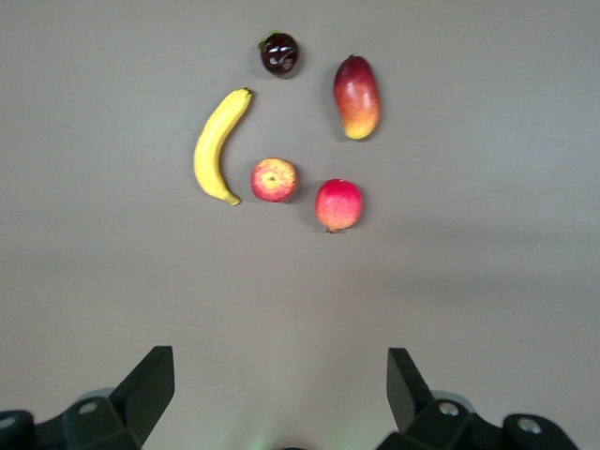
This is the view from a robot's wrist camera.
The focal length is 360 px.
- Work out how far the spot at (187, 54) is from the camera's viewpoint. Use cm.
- Approximately 60.6cm.
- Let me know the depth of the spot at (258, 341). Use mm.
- About 676mm from the camera.
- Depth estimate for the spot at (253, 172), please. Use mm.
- Maybe 568mm.
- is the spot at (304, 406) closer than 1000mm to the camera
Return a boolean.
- True
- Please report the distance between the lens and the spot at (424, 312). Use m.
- It's about 0.638m away.
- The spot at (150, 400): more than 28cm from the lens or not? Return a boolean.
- False
